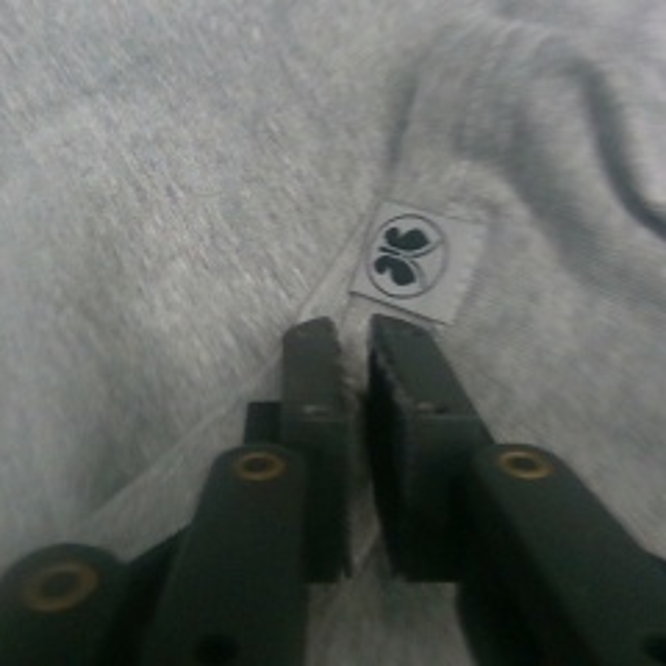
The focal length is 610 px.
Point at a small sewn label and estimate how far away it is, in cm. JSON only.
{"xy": [423, 245], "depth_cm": 12.3}
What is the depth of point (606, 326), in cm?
11.2
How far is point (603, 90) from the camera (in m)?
0.140
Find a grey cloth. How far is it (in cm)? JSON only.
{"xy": [48, 192], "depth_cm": 13.7}
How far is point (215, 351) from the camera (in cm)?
11.1
